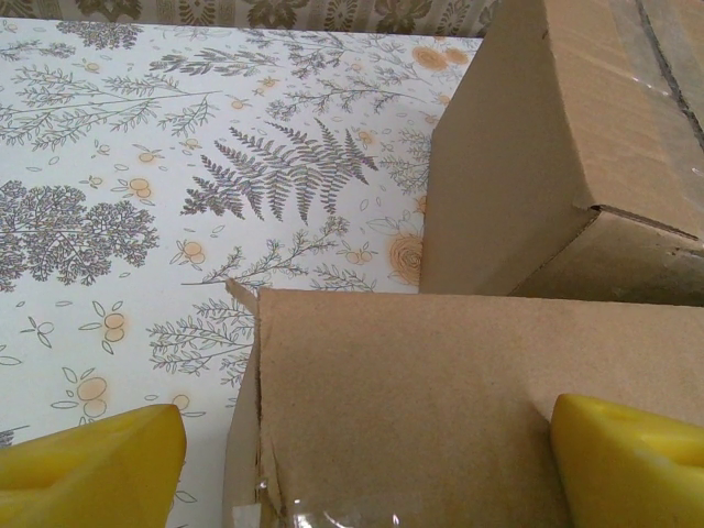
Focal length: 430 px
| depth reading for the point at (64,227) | 25 cm |
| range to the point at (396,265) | 31 cm |
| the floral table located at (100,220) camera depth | 26 cm |
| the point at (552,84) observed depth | 18 cm |
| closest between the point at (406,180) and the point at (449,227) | The point at (449,227) |
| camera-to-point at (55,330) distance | 22 cm |
